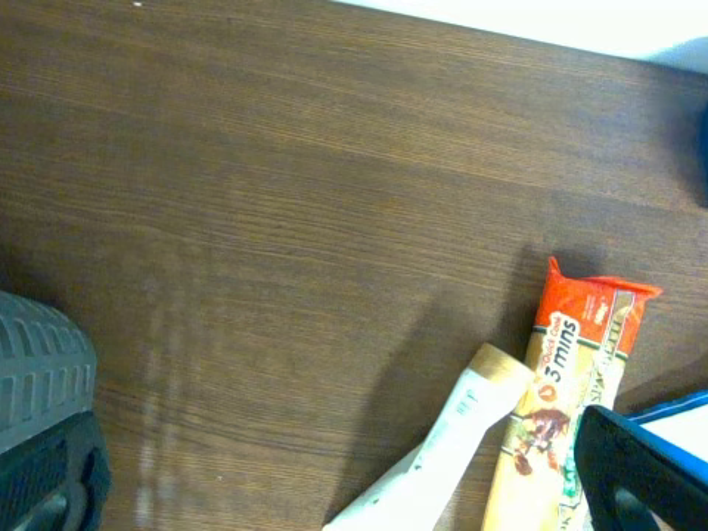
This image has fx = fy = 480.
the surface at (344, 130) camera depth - 44.9 cm
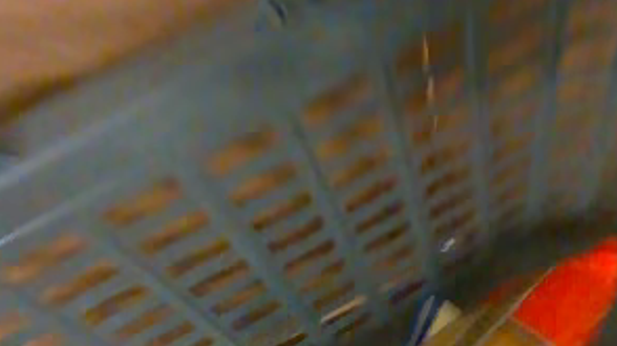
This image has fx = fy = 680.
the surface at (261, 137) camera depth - 24.4 cm
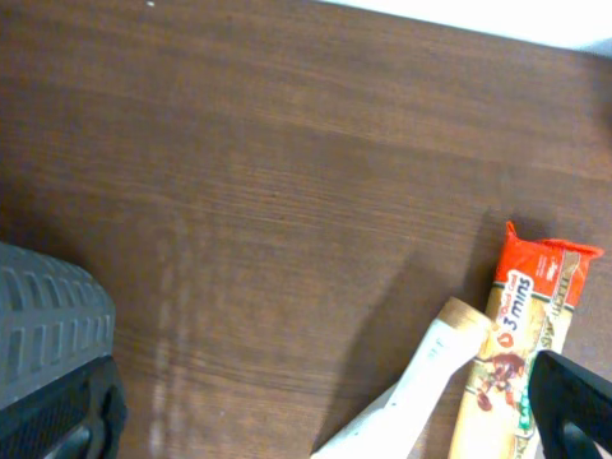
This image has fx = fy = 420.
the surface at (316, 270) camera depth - 42.3 cm
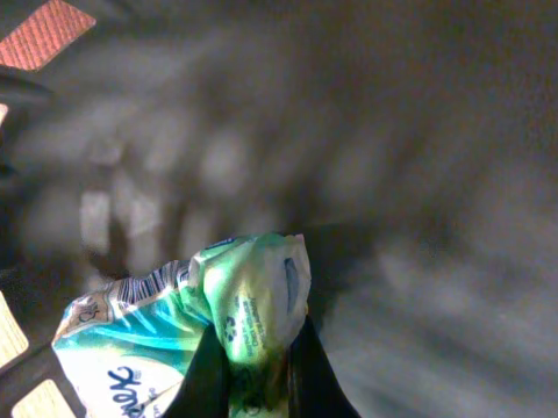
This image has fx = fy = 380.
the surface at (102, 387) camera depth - 9.6 cm
